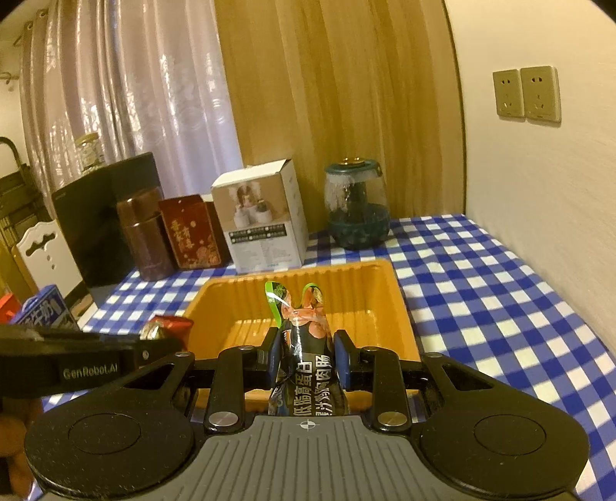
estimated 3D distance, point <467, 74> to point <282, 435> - 695 mm
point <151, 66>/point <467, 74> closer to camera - point <467, 74>
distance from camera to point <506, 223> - 468 mm
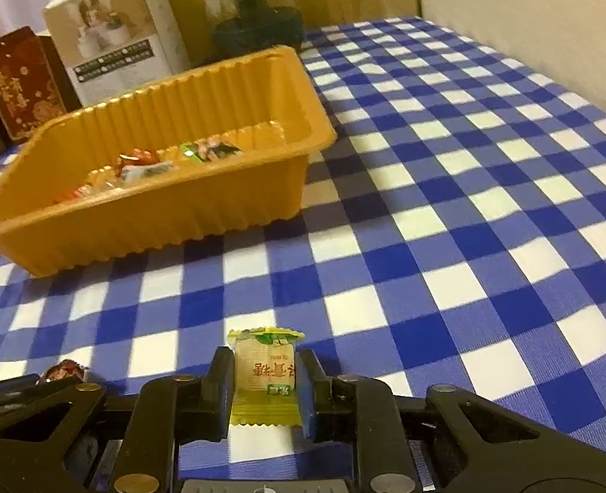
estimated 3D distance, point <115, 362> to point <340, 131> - 266 mm
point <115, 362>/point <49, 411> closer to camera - point <49, 411>
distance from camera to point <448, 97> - 402 mm
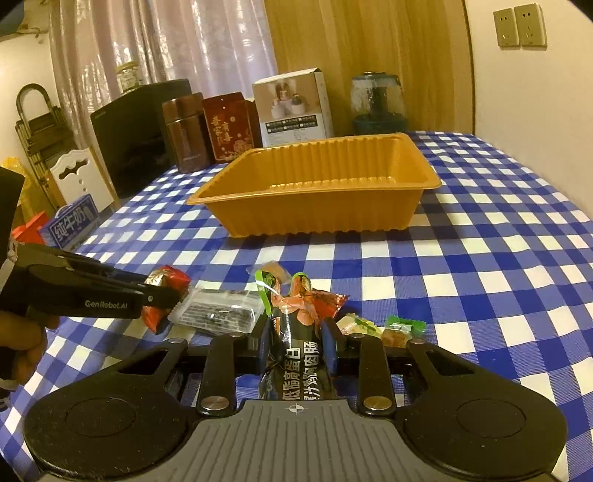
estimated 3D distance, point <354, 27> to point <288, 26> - 160 mm
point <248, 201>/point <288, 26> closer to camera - point <248, 201>
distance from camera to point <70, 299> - 120 mm
